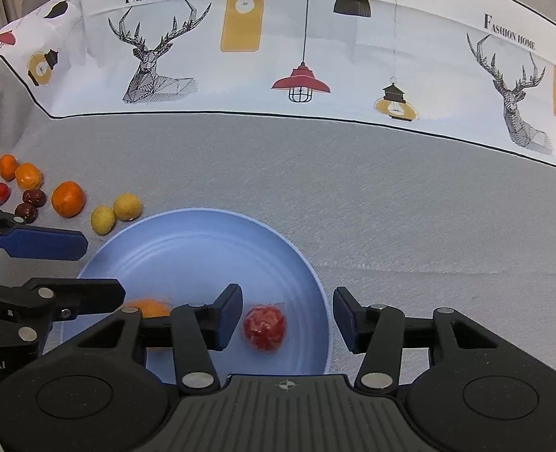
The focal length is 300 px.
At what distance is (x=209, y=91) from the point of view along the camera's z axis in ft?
1.331

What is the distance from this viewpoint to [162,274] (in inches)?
9.30

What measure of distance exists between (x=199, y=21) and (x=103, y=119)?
21.8 centimetres

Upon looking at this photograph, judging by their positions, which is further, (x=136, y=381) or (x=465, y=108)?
(x=465, y=108)

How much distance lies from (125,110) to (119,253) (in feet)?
0.883

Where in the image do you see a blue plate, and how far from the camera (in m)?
(194, 245), 0.249 m

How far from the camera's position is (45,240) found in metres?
0.134

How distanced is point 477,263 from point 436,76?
31.1 cm

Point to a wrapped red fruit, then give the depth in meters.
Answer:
(265, 326), 0.193 meters

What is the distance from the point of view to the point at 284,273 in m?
0.233

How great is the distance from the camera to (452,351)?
0.206ft

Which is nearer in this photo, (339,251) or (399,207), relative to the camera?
(339,251)

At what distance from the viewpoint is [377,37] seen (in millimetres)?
382

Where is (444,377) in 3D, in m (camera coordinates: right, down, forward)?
(0.036, 0.033, 0.053)

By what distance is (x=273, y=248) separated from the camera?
23.8 centimetres

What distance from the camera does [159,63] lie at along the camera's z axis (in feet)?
1.379

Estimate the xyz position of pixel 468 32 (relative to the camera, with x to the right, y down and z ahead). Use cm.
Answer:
(31.5, -32.1, 35.6)

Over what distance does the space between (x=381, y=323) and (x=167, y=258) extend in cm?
20.0

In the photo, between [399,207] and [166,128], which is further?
[166,128]
